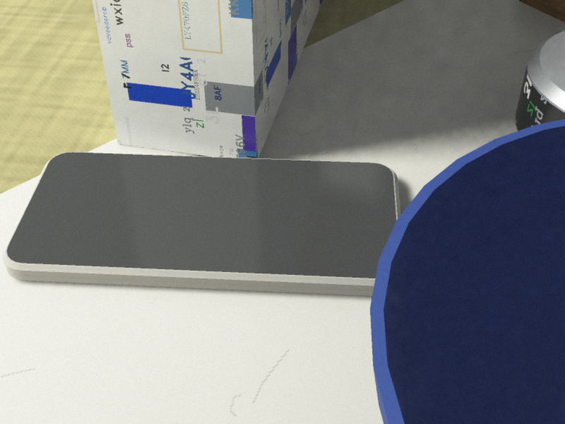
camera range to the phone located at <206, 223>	28.0 cm
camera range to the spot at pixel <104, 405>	23.0 cm
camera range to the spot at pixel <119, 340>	24.9 cm
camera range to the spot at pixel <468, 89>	36.4 cm
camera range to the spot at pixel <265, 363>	24.2 cm
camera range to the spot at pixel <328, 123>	34.3 cm
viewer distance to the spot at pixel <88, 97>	36.1 cm
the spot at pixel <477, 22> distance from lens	41.5 cm
